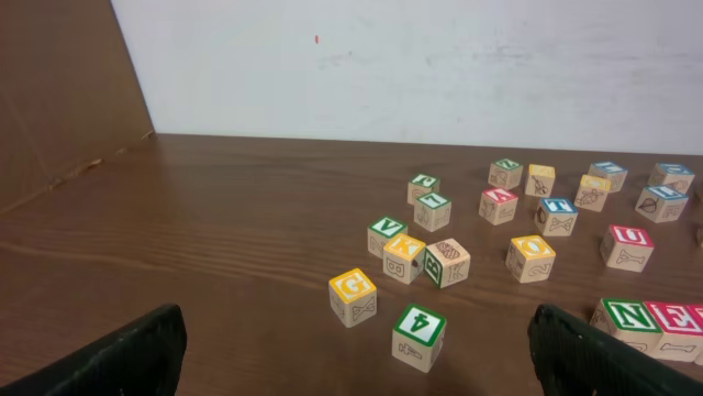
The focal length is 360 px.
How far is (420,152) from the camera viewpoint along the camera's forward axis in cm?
58.1

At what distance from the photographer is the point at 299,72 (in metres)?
0.595

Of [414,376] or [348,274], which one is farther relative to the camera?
[348,274]

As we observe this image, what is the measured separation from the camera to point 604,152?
56.1 cm

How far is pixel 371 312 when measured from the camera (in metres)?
0.299

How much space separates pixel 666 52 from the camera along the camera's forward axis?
484 mm

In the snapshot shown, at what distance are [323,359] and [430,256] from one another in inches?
5.05

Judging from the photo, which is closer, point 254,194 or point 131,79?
point 254,194

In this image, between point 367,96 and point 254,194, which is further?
point 367,96

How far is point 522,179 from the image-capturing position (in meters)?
0.492

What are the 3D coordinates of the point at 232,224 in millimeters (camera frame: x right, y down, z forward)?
(-145, 32, 426)

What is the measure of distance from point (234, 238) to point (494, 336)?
0.925ft

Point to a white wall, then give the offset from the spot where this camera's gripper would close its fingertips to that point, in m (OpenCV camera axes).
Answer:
[439,66], offset (0.133, -0.236, 0.453)

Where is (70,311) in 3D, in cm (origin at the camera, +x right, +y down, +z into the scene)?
(-25.4, 10.2, 31.7)

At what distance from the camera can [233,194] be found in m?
0.489

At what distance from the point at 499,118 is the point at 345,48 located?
0.269m

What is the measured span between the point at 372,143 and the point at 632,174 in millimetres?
384

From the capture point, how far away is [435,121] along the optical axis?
593 mm
